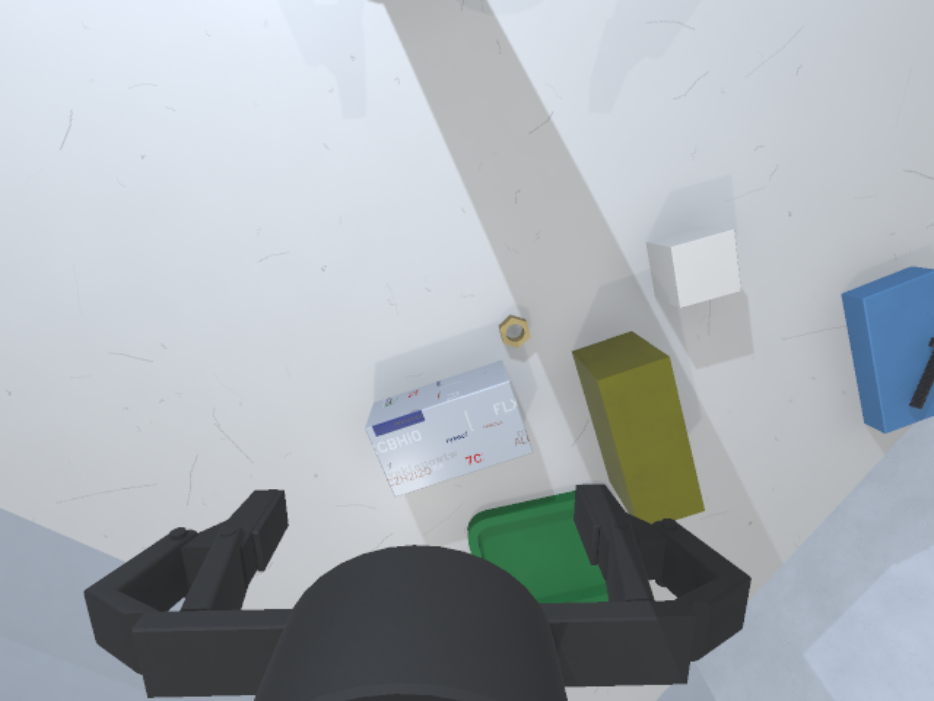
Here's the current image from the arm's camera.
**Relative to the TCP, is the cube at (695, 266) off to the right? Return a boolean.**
True

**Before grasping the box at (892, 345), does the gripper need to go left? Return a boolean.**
False

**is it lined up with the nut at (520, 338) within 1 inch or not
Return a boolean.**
False

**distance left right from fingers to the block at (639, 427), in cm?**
Right 12.4 centimetres

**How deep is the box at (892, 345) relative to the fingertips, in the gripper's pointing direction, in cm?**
Roughly 17.0 centimetres

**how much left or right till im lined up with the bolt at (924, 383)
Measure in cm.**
Right 33.9 centimetres

